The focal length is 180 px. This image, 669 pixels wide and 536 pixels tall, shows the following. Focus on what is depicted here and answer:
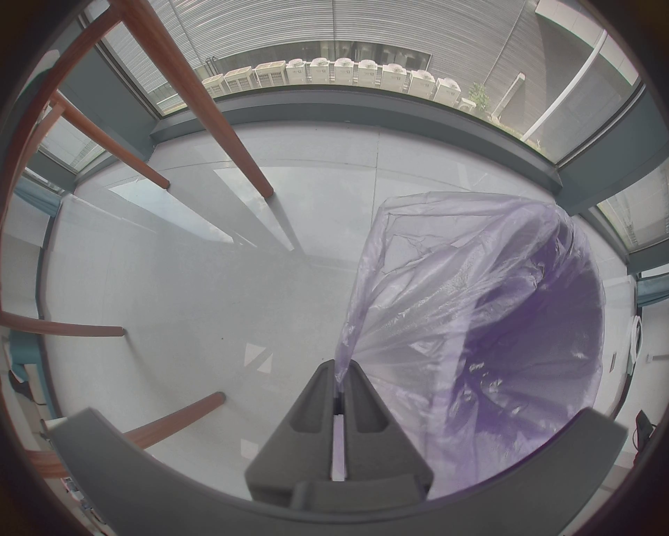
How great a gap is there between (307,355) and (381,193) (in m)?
0.33

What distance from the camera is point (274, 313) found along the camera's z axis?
0.992 ft

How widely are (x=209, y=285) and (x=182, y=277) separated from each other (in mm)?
83

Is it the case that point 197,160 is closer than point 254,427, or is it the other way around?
point 254,427

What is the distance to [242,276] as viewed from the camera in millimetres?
315

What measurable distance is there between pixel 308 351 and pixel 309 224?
0.23 m

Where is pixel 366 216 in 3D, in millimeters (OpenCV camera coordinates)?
(61, -97, 328)

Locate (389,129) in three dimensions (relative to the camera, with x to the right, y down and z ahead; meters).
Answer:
(0.136, -0.339, 0.366)

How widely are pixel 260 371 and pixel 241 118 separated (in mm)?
601

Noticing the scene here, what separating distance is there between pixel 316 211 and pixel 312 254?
8.5cm

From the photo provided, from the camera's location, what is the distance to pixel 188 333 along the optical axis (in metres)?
0.30

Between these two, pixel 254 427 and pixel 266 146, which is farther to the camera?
pixel 266 146

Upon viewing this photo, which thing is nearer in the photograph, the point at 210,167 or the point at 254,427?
the point at 254,427

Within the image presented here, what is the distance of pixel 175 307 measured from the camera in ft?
1.01

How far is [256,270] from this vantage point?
0.32 metres

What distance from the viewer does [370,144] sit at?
14.13 inches

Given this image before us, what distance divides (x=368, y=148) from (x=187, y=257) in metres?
0.46

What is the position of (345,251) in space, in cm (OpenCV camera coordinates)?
(2.0, -3.1, 31.8)

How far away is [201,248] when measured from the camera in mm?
329

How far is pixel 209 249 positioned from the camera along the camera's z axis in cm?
32.7

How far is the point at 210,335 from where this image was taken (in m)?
0.30
